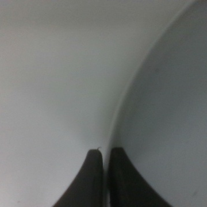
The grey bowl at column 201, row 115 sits 14.2 cm from the camera.
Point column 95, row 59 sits 13.0 cm from the camera.
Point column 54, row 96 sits 13.2 cm from the camera.
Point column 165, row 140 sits 14.2 cm from the camera.
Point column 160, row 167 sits 14.5 cm from the camera.
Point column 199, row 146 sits 14.7 cm from the camera.
